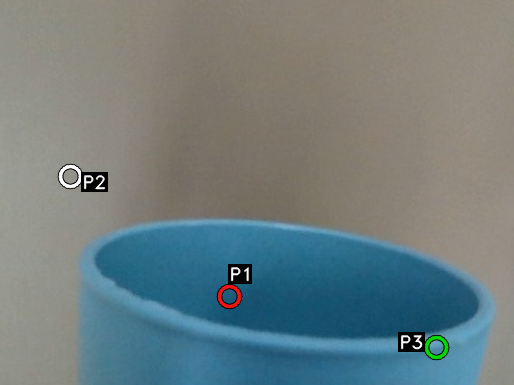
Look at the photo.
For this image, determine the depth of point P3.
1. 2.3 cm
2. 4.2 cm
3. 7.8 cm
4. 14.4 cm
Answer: 3
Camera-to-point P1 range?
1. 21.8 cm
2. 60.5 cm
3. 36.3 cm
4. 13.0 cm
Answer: 4
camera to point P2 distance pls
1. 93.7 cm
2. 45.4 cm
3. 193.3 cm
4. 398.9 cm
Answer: 2
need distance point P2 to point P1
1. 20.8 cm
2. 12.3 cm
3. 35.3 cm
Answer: 3
